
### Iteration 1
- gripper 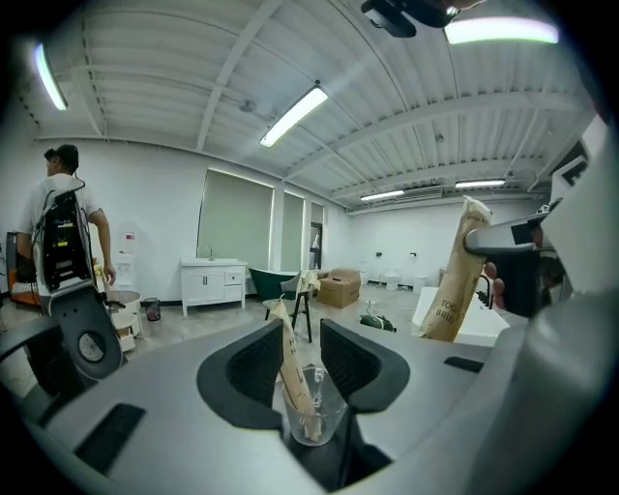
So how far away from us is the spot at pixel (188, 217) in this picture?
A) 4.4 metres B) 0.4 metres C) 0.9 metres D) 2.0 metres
D) 2.0 metres

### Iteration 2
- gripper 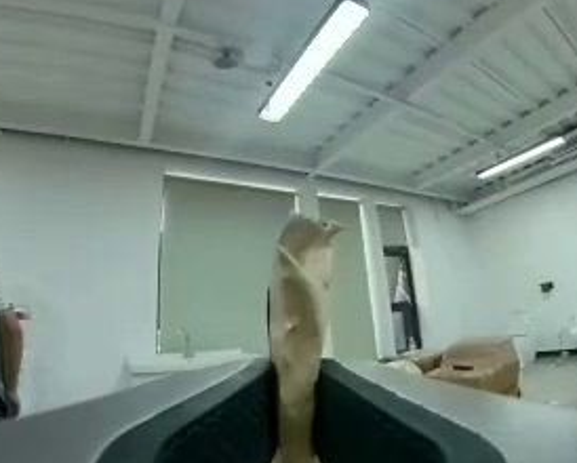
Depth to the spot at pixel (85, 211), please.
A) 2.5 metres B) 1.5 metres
A) 2.5 metres
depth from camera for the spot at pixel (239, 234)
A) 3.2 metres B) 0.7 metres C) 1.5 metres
A) 3.2 metres
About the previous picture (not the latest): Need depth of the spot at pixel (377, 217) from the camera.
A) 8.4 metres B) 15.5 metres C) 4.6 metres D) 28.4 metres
C) 4.6 metres
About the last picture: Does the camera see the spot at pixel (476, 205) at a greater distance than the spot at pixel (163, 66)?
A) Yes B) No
A) Yes
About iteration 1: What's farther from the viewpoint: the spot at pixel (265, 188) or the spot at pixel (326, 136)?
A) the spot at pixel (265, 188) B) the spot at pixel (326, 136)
A) the spot at pixel (265, 188)
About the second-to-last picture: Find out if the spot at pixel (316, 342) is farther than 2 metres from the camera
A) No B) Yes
A) No
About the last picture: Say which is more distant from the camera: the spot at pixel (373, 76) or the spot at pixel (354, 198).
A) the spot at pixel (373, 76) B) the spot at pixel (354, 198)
B) the spot at pixel (354, 198)
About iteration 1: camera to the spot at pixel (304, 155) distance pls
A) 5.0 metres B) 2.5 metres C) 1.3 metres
B) 2.5 metres
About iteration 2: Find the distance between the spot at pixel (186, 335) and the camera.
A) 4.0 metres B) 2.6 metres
B) 2.6 metres
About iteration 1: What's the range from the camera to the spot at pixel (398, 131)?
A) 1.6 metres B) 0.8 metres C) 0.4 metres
A) 1.6 metres
